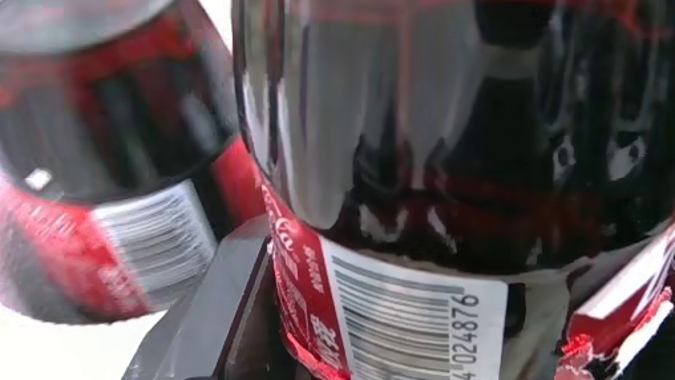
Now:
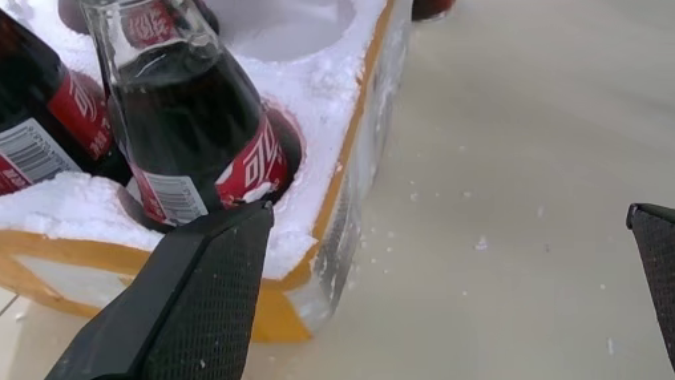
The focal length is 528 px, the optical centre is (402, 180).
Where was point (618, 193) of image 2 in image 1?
out of view
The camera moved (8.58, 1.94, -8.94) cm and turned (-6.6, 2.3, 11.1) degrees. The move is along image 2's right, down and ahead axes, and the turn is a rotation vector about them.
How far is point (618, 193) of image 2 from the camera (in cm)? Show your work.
In image 1: out of view, so can't triangulate
Depth by eye ~ 29.1 cm
